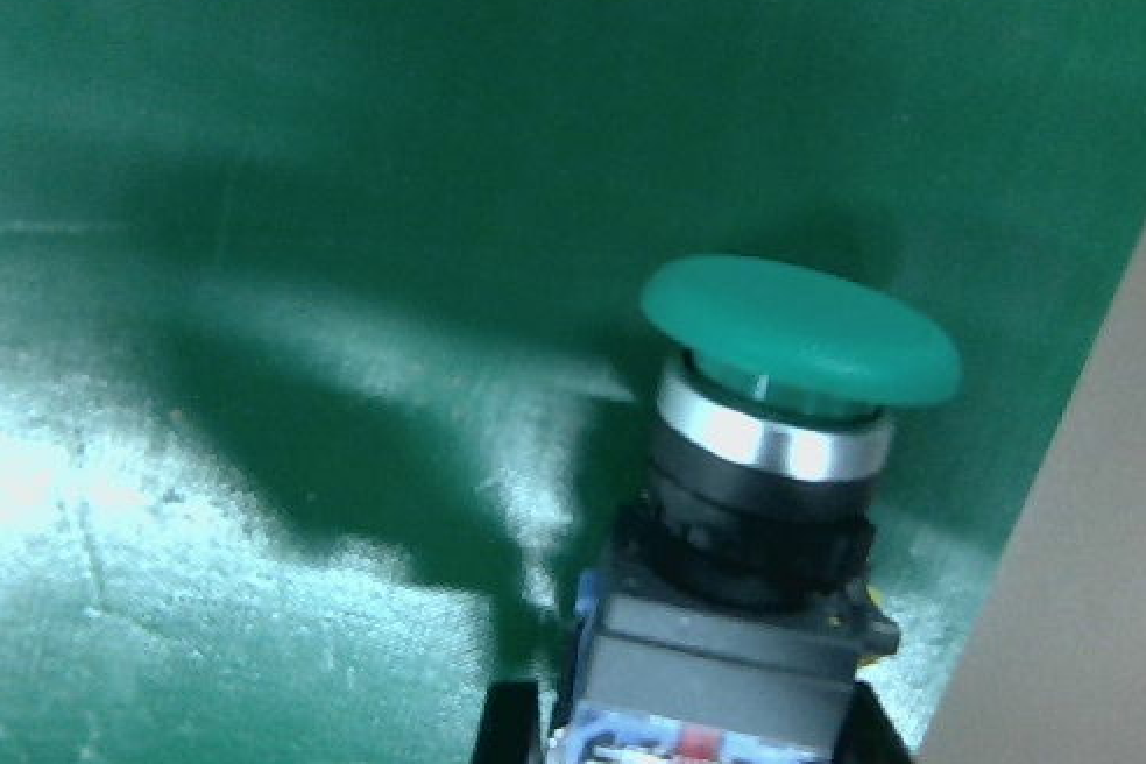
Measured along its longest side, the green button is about 3.8 cm.
